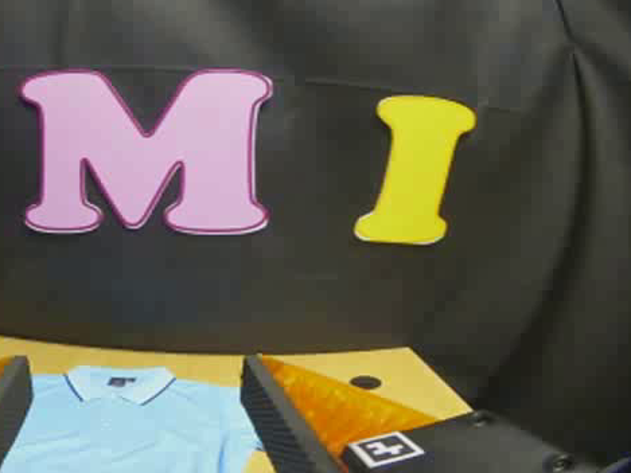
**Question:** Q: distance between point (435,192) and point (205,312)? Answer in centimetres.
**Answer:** Around 47.1 centimetres

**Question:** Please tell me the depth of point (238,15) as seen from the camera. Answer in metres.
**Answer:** Around 0.497 metres

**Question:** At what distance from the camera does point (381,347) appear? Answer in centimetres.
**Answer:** Around 83.8 centimetres

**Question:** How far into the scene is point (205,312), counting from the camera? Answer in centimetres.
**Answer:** Around 67.6 centimetres

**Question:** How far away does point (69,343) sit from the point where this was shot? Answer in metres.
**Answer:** Around 0.644 metres

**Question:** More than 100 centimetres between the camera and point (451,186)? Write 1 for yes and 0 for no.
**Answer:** 0

